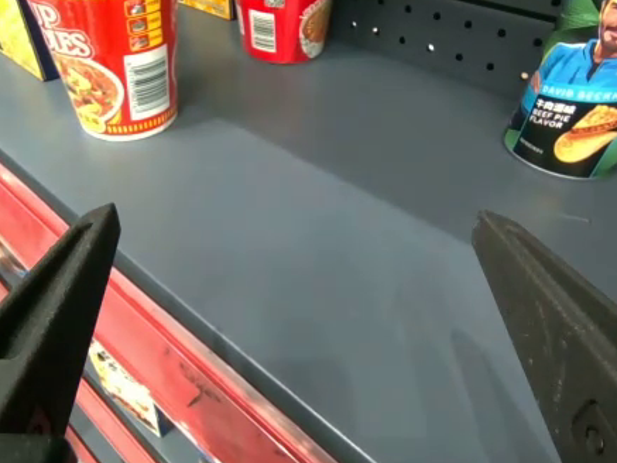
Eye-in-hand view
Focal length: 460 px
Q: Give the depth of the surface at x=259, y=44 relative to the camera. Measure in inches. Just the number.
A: 15
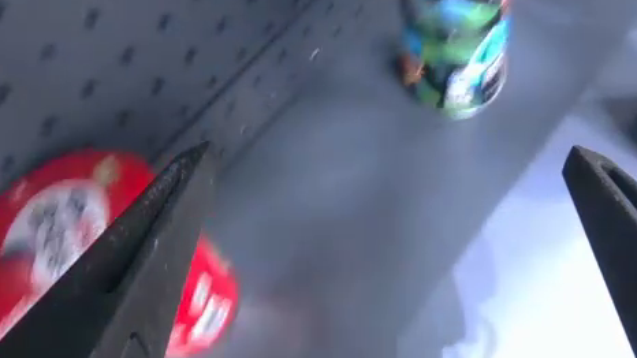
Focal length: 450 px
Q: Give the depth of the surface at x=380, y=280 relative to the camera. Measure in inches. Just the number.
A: 11
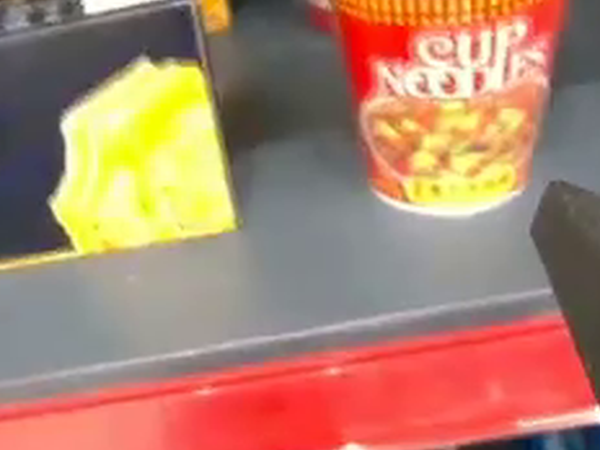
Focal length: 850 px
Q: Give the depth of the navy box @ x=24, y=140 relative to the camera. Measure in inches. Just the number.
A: 12
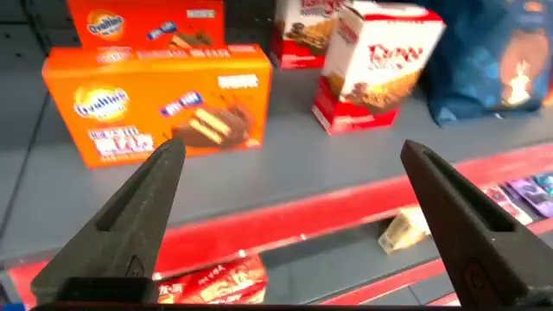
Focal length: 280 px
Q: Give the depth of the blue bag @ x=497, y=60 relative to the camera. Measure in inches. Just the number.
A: 15
